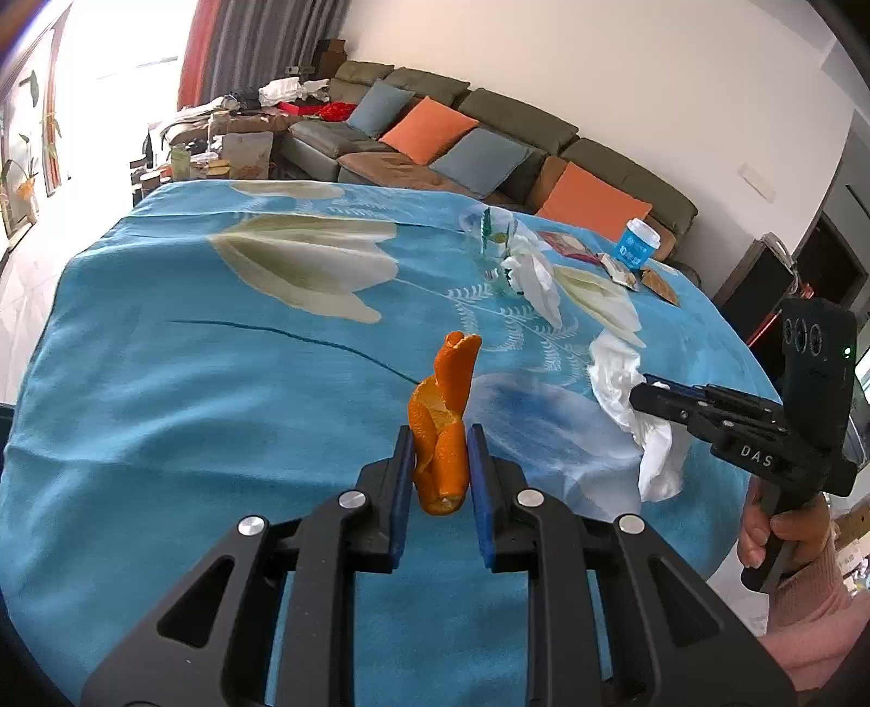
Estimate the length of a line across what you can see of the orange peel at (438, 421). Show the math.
Actual size ≈ 2.2 cm
Endpoints: (408, 419), (463, 424)
Apparent size = √((463 - 408)² + (424 - 419)²) = 55 px
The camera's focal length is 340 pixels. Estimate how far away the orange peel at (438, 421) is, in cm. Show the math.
Distance from the camera = focal length · actual size / apparent size = 340 · 2.2 / 55 = 13.6 cm
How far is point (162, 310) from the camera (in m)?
0.134
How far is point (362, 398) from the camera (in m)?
0.148
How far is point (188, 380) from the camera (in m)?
0.117
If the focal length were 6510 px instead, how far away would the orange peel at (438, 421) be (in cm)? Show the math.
Distance from the camera = focal length · actual size / apparent size = 6510 · 2.2 / 55 = 260.4 cm
